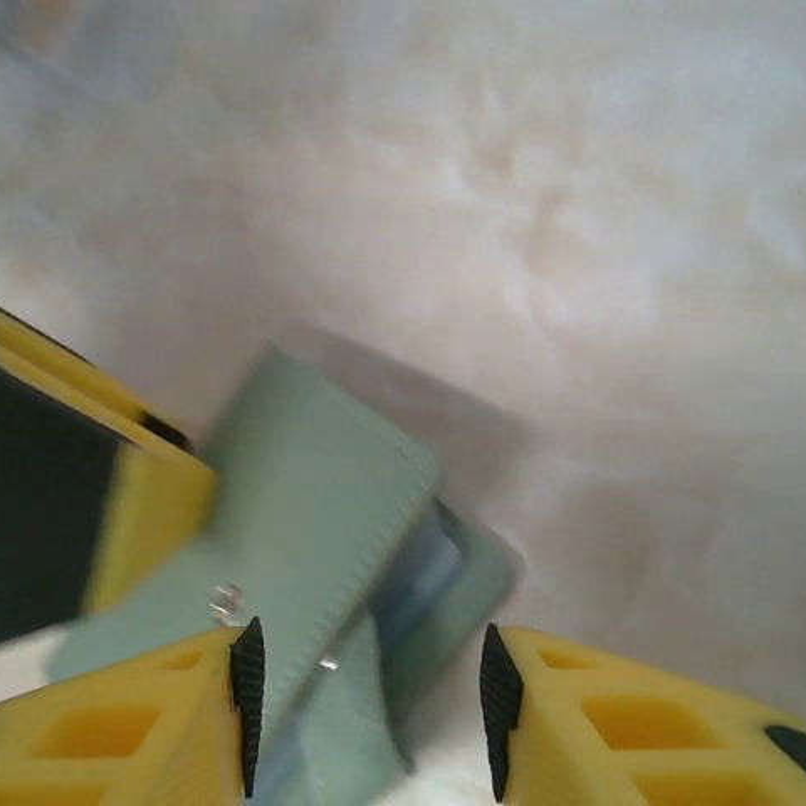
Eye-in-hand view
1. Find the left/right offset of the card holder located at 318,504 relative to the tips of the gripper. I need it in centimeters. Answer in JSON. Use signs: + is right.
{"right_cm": -1}
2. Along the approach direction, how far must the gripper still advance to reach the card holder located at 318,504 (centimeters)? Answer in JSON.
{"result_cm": 5}
